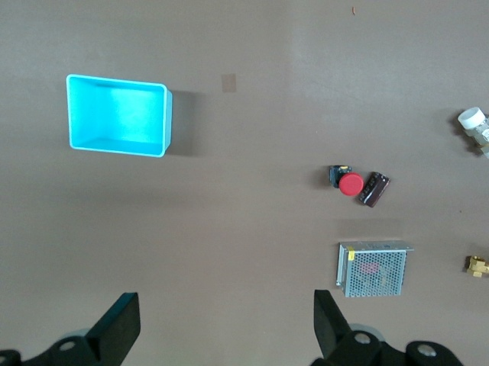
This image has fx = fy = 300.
**Question:** How far apart sideways are the gripper tips and the red button, and in what direction (cm)?
**Answer:** 17.7 cm right

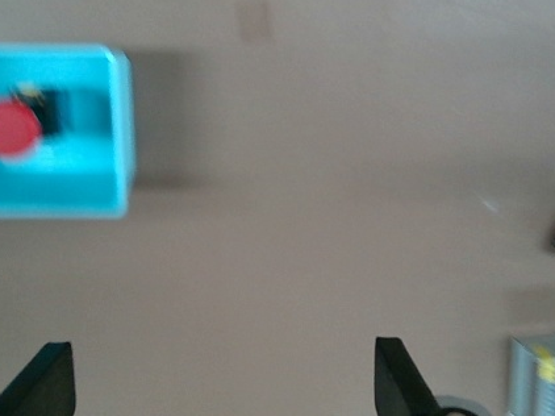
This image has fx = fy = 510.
**Question:** How far apart sideways are the gripper tips and the red button, and in what direction (cm)?
**Answer:** 14.3 cm left

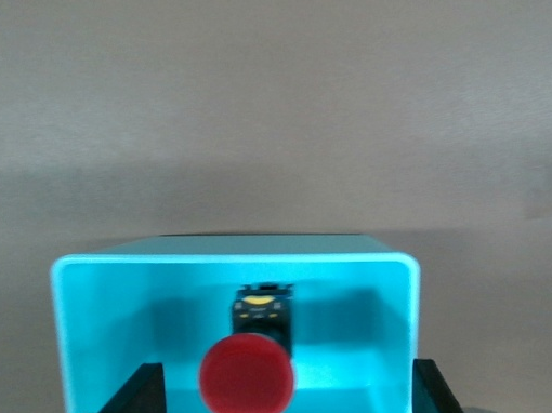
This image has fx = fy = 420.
**Question:** How far apart sideways are the gripper tips and the red button, and in what direction (cm)?
**Answer:** 1.7 cm left

